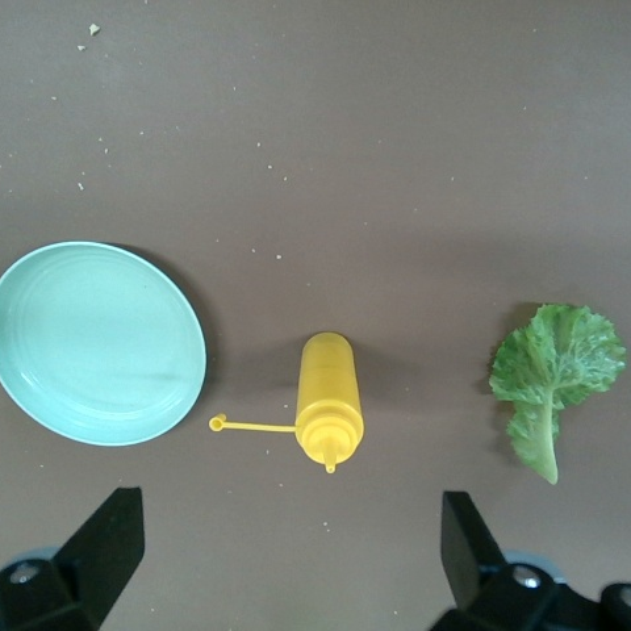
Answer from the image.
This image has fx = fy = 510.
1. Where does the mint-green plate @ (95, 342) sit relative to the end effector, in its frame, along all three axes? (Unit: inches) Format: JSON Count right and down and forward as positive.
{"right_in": -8.1, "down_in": 0.0, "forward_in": 12.4}
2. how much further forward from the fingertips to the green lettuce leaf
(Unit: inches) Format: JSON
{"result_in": 11.6}
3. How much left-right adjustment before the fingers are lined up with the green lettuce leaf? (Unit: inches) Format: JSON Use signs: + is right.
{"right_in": 8.9}
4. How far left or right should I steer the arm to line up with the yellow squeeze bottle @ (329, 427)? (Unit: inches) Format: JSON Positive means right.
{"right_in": 0.5}
